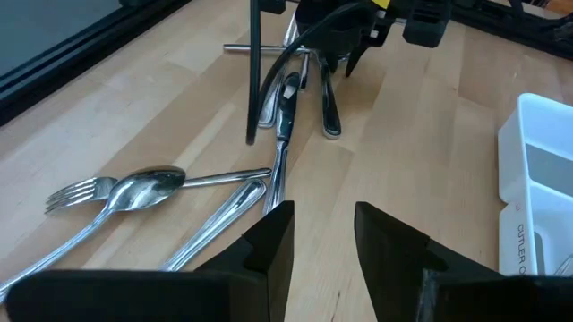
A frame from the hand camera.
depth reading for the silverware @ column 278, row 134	284 mm.
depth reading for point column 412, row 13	241 mm.
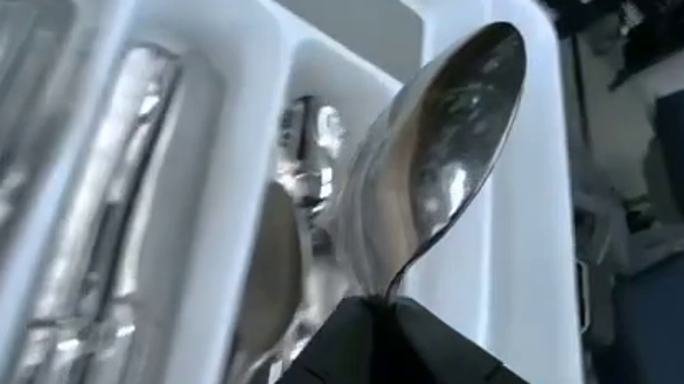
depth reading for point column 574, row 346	258 mm.
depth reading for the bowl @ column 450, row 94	114 mm.
